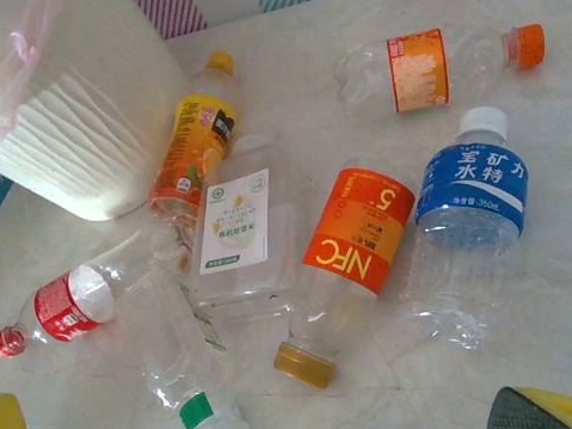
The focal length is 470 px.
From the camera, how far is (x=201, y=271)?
1.194ft

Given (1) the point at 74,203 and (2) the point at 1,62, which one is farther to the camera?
(1) the point at 74,203

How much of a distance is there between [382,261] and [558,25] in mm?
253

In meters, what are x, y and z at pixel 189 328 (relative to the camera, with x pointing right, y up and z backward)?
(-0.074, -0.087, -0.350)

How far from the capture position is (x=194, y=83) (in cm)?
50.4

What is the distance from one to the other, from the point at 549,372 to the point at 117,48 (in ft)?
1.38

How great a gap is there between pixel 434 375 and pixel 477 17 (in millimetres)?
323

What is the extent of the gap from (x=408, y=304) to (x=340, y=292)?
0.155 ft

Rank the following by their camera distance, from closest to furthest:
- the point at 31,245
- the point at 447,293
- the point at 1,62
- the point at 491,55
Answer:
1. the point at 447,293
2. the point at 1,62
3. the point at 491,55
4. the point at 31,245

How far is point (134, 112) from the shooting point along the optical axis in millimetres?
457

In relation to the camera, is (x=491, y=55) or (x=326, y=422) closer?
(x=326, y=422)

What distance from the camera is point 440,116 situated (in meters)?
0.41

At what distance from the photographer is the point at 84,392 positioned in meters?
0.42

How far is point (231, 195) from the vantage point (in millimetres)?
394

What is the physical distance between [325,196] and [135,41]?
0.24 m

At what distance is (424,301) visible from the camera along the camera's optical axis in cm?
28.8

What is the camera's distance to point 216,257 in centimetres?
36.6

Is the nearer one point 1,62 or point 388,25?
point 1,62

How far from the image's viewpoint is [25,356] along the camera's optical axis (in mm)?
484

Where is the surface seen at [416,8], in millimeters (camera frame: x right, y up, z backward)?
(128, 204, -486)

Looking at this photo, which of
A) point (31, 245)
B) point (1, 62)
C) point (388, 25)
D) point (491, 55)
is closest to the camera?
point (1, 62)

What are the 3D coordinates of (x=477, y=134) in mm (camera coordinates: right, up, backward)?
(128, 53, -328)

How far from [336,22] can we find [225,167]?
9.23 inches
